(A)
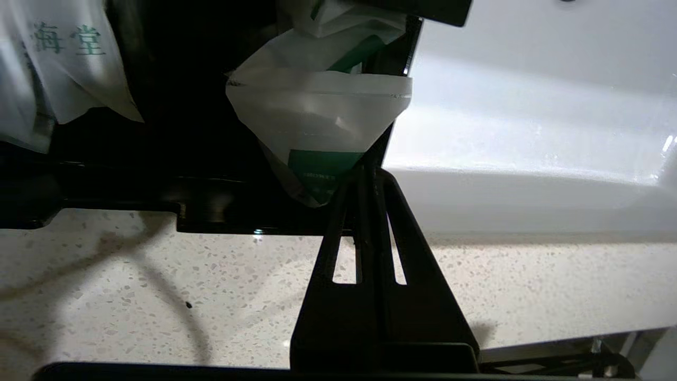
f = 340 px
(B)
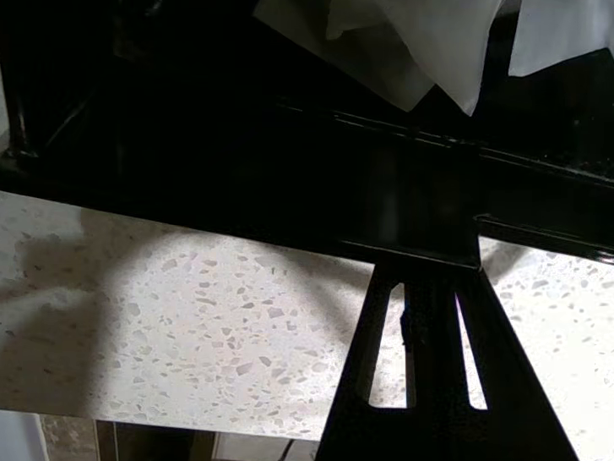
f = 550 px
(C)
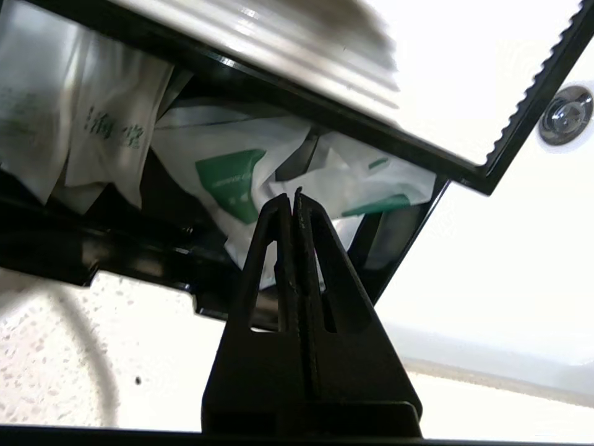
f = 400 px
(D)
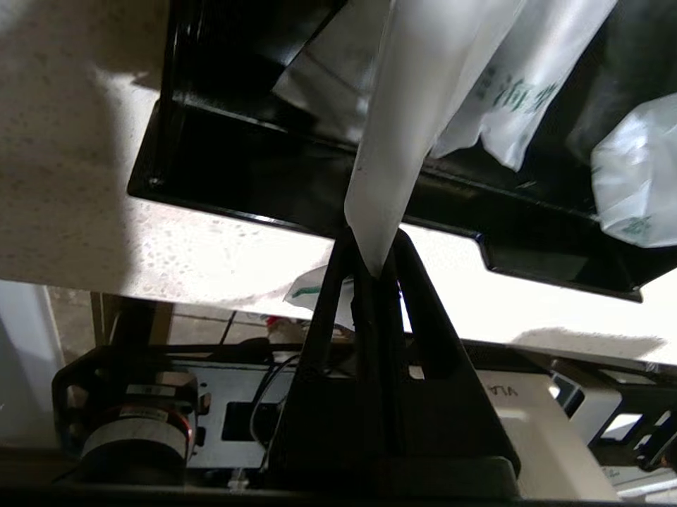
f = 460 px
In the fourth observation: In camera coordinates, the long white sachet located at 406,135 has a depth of 10.3 centimeters.
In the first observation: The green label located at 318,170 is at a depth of 13.2 centimeters.
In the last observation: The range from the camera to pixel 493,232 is 18.9 centimeters.
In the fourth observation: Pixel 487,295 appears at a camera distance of 29.5 centimeters.
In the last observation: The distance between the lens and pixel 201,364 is 41.4 centimeters.
